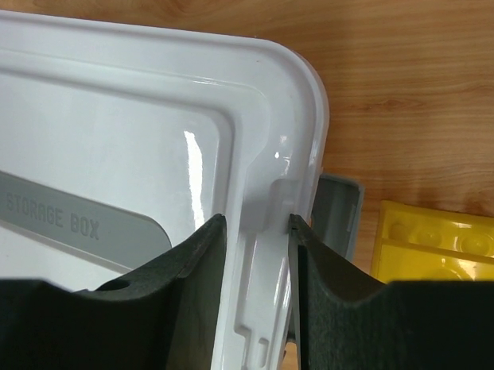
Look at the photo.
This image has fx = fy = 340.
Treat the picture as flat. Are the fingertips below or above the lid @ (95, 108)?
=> below
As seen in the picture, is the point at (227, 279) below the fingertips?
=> yes
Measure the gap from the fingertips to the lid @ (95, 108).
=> about 10.1 cm
